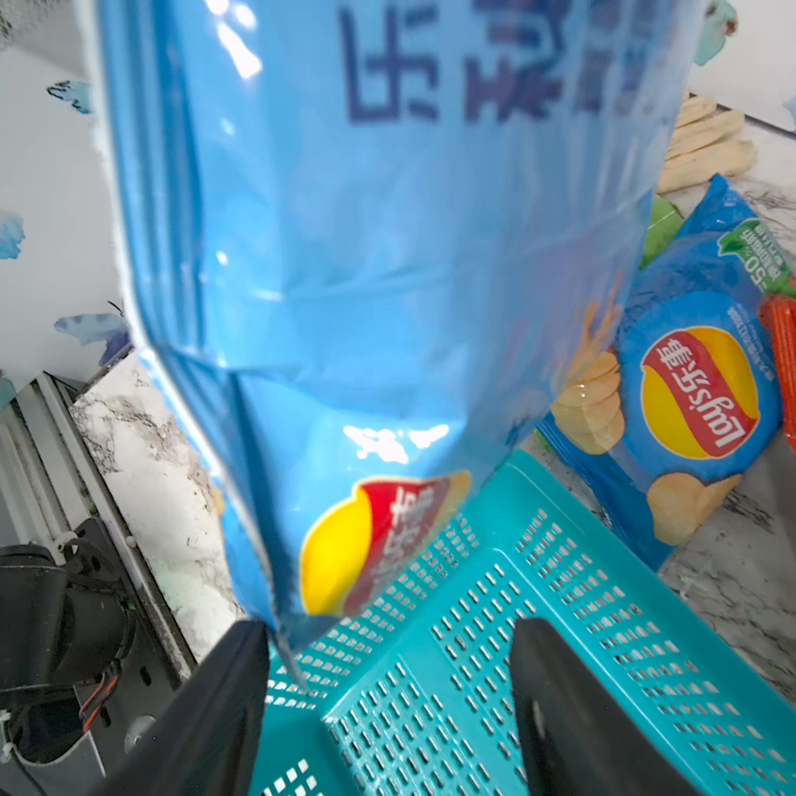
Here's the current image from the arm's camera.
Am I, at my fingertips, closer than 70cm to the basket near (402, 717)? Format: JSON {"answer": true}
